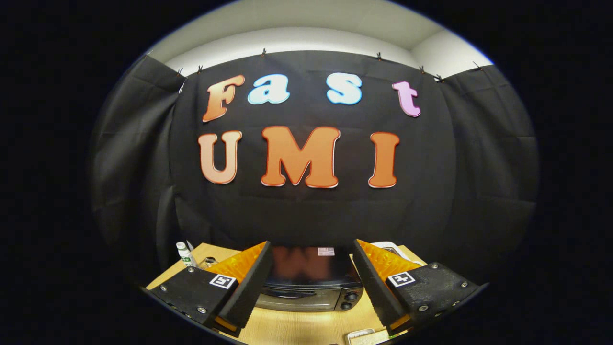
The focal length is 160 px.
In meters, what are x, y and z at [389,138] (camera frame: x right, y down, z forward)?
(0.376, -0.220, 0.663)

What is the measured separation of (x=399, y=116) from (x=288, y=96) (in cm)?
57.9

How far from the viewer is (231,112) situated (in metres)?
0.689

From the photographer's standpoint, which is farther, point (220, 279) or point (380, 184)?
point (380, 184)

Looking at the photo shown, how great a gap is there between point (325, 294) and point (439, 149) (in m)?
0.941

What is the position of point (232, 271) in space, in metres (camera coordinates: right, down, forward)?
(-0.053, 0.073, 0.079)

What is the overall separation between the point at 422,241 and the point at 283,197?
2.782ft

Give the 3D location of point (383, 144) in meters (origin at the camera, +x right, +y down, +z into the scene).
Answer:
(0.339, -0.182, 0.666)

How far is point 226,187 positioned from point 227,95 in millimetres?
608

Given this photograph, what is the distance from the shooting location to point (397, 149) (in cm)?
66.7

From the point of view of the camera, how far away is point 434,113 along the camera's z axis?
64.4 cm

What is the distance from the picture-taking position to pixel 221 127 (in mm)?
696

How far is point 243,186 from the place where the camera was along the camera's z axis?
2.317ft

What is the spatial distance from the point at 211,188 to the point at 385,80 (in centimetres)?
119.9

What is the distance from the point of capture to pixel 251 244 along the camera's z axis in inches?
28.53

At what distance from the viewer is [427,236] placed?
678mm

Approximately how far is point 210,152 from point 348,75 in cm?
88.6

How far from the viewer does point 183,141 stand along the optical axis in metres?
0.711

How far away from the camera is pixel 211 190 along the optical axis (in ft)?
2.381

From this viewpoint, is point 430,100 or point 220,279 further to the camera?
point 430,100
